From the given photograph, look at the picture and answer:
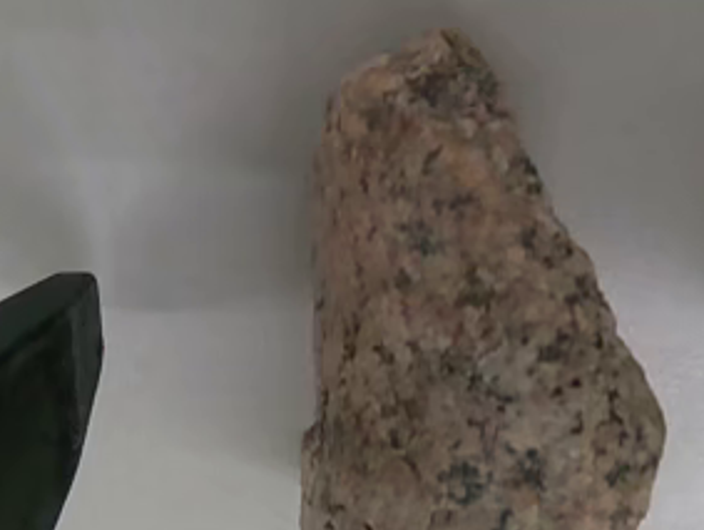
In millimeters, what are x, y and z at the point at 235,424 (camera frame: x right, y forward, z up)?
(-16, 135, -21)

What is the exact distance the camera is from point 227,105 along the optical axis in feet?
0.377

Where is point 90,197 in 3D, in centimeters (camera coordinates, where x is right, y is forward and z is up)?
(-3.2, 12.2, 0.9)

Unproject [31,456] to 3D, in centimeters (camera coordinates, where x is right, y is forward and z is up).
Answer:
(-2.9, 9.2, -1.7)

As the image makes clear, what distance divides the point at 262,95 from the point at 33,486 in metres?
0.049

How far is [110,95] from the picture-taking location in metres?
0.116

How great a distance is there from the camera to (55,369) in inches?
3.75

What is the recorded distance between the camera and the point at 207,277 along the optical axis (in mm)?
125

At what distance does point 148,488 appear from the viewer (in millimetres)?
142

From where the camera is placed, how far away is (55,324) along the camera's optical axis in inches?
3.72

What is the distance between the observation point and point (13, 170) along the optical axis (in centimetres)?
12.1

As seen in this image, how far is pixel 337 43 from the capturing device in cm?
11.0

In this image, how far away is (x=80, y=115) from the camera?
11.7 cm
